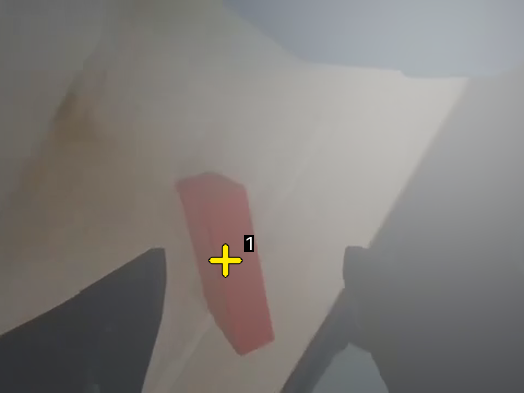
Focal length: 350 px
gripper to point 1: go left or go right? Left.
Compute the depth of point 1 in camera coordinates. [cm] About 11.8 centimeters.
